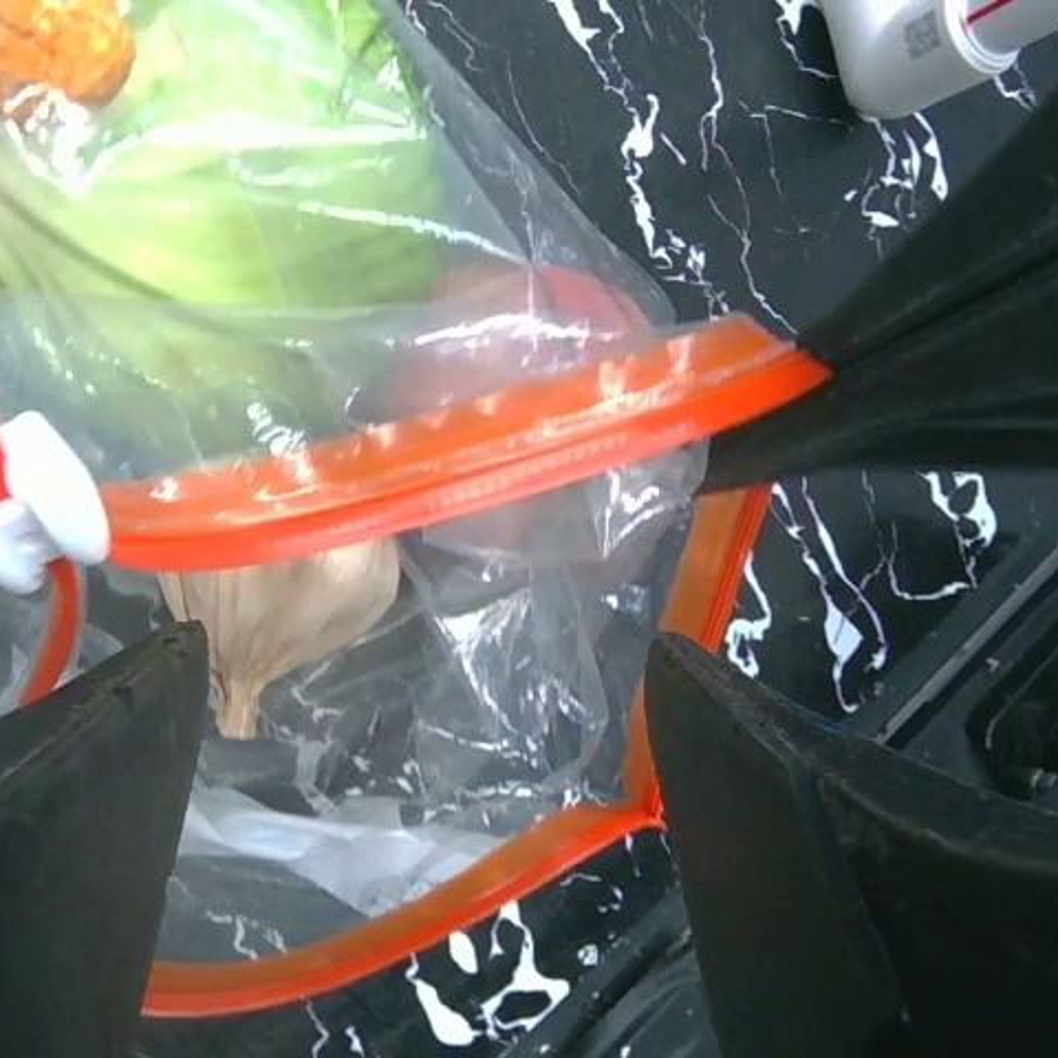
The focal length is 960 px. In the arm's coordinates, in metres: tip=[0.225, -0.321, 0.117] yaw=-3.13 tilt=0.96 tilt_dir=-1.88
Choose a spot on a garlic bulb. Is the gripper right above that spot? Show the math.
Garlic bulb: pixel (287, 611)
Spot straight below the gripper: (263, 615)
Offset right in the picture ~ -0.015 m (as if seen from straight overhead; perspective puts the point's pixel right of the landing spot)
Offset up in the picture ~ 0.005 m
Picture right, in the arm's axes = (cos(yaw), sin(yaw)) = (cos(-3.13), sin(-3.13)) = (-1.000, -0.012)
Picture up, in the arm's axes = (-sin(yaw), cos(yaw)) = (0.012, -1.000)
Move = offset right * picture right + offset up * picture up = -0.015 * (-1.000, -0.012) + 0.005 * (0.012, -1.000) = (0.015, -0.005) m
New position = tip + move = (0.225, -0.321) + (0.015, -0.005) = (0.240, -0.326) m
Distance to move = sqrt(0.015**2 + (-0.005)**2) = 0.016 m
Lined up (within 0.02 m)? 0.016 < 0.02, so yes
